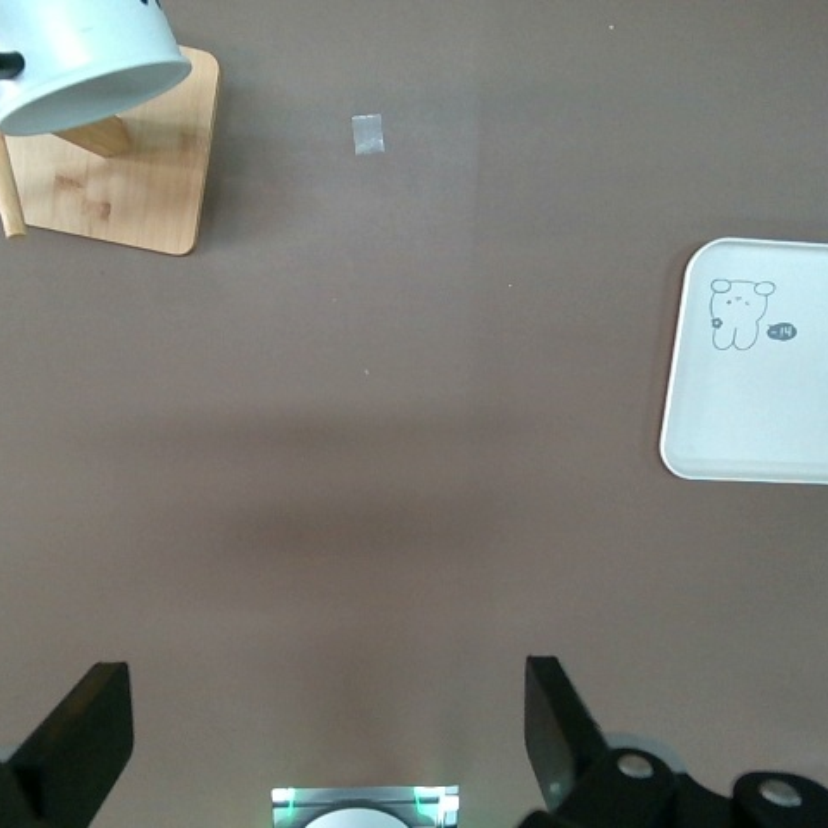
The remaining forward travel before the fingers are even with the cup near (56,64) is 0.125 meters.
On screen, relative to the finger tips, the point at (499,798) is lower.
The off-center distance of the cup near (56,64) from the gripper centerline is 0.120 meters left.
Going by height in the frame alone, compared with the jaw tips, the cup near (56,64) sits higher.
